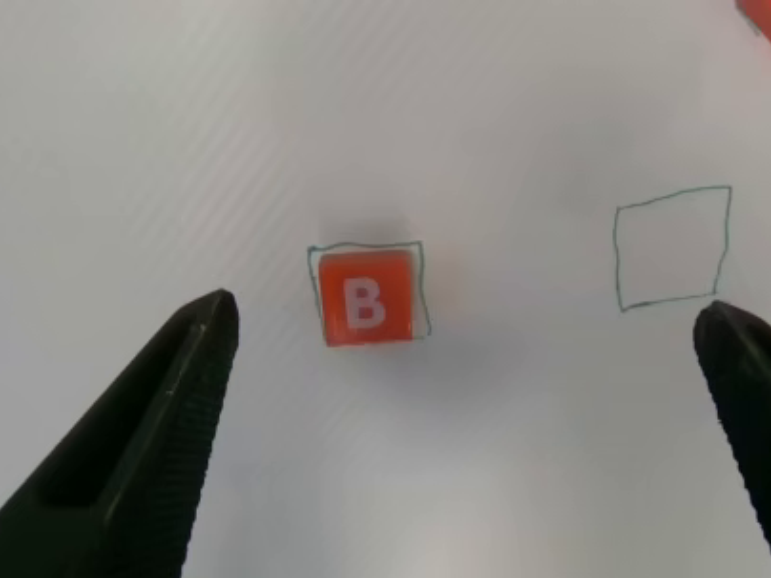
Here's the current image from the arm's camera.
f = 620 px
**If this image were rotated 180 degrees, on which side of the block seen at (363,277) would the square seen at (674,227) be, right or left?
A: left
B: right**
A

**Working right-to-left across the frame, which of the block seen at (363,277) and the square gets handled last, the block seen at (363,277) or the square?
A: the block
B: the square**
A

